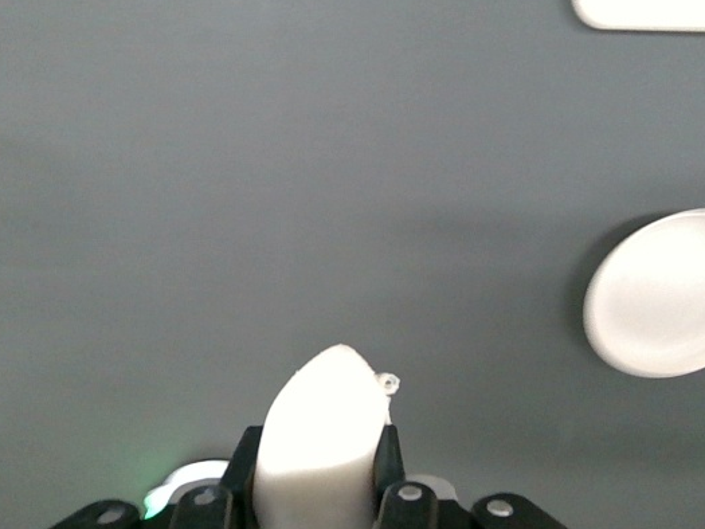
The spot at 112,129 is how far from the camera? 53.1 centimeters
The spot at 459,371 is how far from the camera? 62.0 centimeters
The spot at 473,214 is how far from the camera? 54.9 centimeters
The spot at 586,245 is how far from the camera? 55.7 centimeters
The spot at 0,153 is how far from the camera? 54.4 centimeters
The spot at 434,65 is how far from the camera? 49.7 centimeters
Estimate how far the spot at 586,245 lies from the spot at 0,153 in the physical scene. 62.6 centimeters
